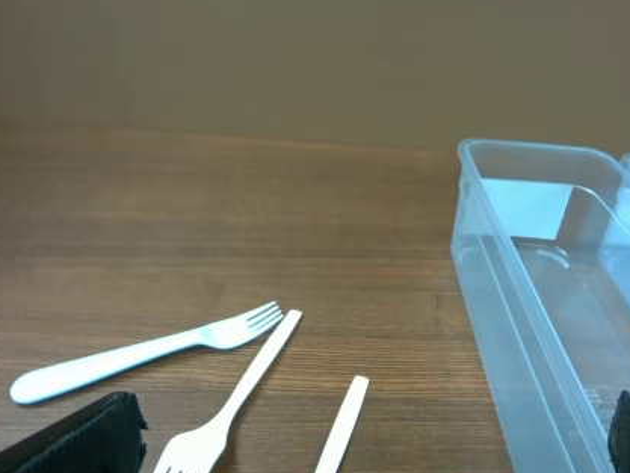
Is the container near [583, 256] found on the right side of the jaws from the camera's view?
yes

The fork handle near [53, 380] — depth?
0.283 meters

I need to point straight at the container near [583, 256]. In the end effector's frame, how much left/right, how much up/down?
right: 0.187 meters / down: 0.135 meters

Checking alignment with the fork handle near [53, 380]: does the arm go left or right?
left

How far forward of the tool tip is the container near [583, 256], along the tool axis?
0.326 meters

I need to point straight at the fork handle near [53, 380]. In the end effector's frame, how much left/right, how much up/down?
left: 0.189 meters / down: 0.124 meters

